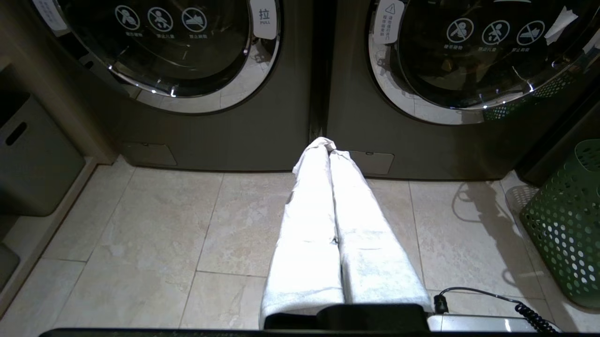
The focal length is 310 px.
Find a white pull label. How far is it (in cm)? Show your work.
Location: (386, 27)
Opposite edges: (375, 19), (399, 24)
Size in pixels = √((399 − 375)² + (24 − 19)²) = 25 px
Actual size ≈ 5.5 cm
Depth = focal length × actual size / size in pixels = 310 × 5.5 / 25 = 68.2 cm
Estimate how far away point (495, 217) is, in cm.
102.0
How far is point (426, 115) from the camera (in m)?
0.837
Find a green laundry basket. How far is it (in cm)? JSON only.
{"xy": [559, 216], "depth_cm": 83.9}
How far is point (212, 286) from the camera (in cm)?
89.4
